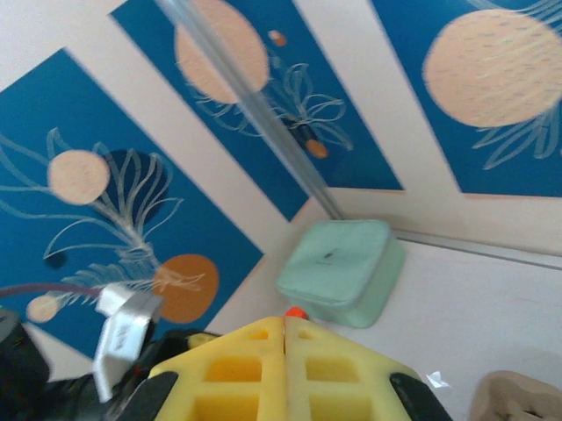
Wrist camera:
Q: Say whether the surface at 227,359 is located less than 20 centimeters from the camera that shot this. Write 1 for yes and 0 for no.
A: 1
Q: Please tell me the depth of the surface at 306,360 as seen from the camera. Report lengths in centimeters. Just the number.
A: 7.0
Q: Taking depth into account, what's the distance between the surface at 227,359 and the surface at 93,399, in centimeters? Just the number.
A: 26.1
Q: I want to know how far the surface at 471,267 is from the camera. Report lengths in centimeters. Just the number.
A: 67.2
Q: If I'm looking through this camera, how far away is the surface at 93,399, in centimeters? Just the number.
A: 26.4
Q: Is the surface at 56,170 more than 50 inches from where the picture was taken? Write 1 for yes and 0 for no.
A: 0
